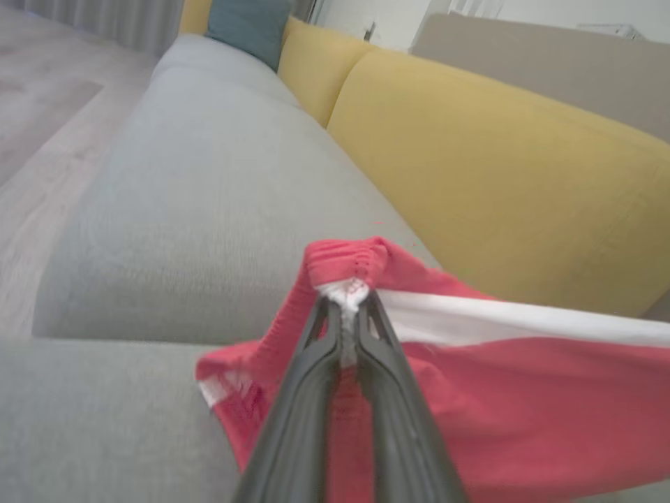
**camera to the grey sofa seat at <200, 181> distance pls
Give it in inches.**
18.3

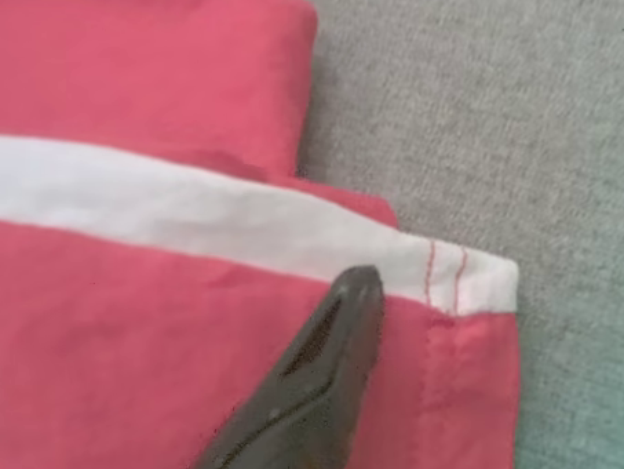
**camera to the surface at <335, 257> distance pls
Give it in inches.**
4.6

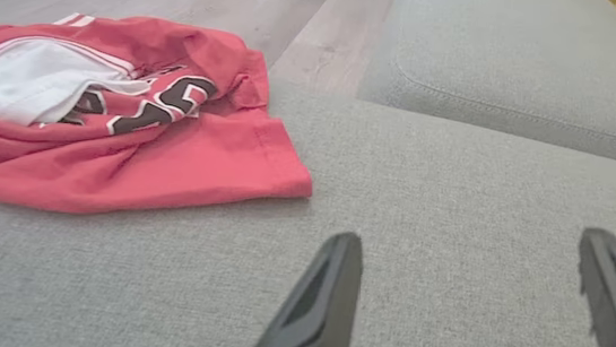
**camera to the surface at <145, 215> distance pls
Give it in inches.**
12.1

